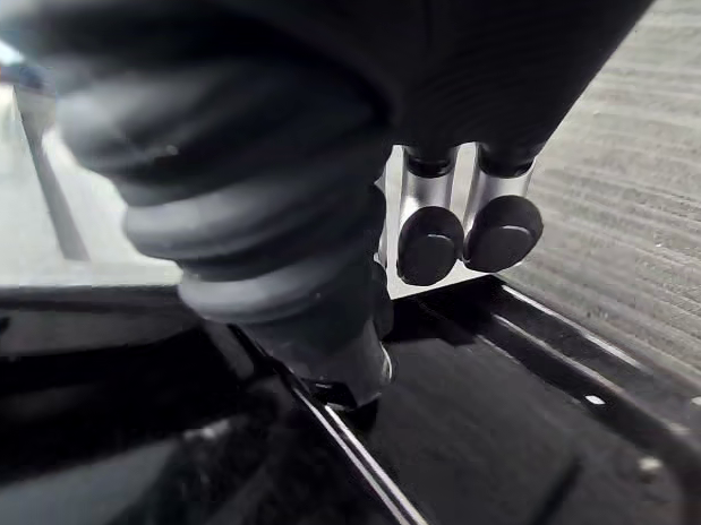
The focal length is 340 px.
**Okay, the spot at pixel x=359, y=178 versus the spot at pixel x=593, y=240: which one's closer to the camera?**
spot at pixel x=359, y=178

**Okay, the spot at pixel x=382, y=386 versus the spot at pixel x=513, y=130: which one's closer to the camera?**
spot at pixel x=513, y=130

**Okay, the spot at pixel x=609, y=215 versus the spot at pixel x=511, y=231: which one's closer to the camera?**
spot at pixel x=511, y=231

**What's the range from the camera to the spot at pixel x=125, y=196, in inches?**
2.5

